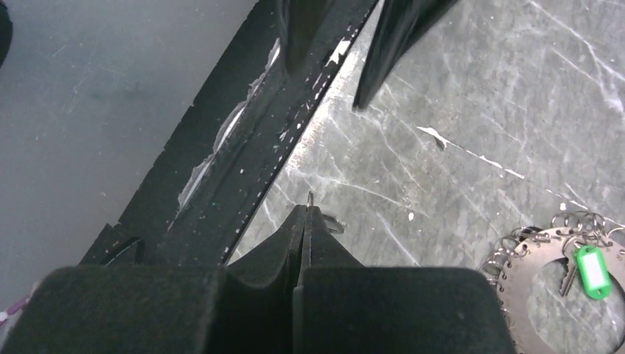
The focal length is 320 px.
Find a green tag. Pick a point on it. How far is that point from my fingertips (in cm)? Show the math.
Where the fingertips would meet: pixel (305, 215), depth ≈ 14.9 cm
Green tag: pixel (591, 262), depth ≈ 27.9 cm
Ahead = object depth - fingertip depth = 27.9 - 14.9 = 13.0 cm
Right of the fingertips ≈ 24.7 cm
Down from the fingertips ≈ 5.8 cm
Straight-line distance = √(ahead² + right² + down²) = √(13.0² + 24.7² + 5.8²) = 28.5 cm
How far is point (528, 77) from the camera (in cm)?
32.6
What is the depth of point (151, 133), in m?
0.336
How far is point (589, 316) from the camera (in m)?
0.279
